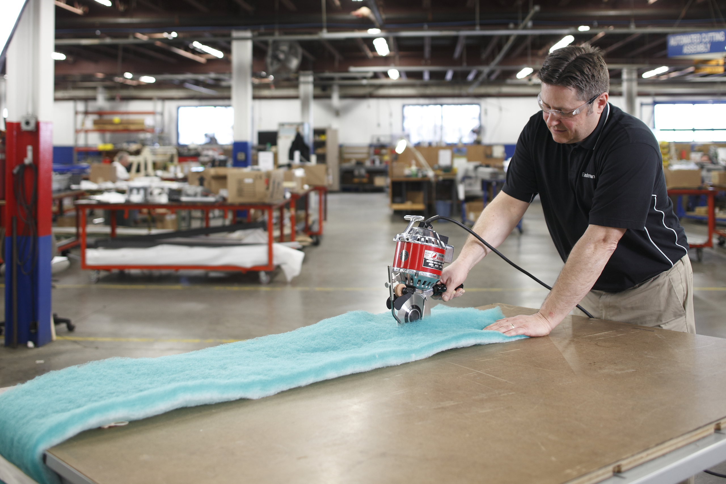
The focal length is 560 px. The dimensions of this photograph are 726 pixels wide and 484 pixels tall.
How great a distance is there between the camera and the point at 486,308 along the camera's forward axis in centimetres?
183

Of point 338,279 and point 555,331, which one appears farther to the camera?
point 338,279

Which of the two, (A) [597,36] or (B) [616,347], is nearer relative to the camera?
(B) [616,347]

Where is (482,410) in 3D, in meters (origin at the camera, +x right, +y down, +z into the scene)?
(0.22, 0.31, 1.02)

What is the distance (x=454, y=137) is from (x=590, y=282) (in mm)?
16906

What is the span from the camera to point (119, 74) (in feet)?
43.8

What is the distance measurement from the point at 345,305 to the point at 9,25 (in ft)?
9.35

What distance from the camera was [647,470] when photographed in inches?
33.3

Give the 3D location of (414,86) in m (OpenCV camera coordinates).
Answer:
(1.60, -4.81, 17.44)

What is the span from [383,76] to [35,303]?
14.8m

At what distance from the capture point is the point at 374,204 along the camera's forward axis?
13.5 metres

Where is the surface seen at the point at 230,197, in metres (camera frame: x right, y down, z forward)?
(-1.26, -0.42, 5.32)

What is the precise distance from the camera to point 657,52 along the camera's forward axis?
13797mm

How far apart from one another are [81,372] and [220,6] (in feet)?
30.1

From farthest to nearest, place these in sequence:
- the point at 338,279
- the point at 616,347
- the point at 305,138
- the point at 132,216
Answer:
the point at 305,138 → the point at 132,216 → the point at 338,279 → the point at 616,347

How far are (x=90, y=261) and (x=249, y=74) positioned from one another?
566 centimetres

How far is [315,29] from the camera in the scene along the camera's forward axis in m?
9.28

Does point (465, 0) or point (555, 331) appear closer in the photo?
point (555, 331)

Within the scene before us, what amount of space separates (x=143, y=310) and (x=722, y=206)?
30.0ft

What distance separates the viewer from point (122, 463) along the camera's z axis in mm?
816

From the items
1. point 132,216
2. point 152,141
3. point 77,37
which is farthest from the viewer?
point 152,141

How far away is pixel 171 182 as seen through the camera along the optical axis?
8.27 m

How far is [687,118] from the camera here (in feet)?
57.5
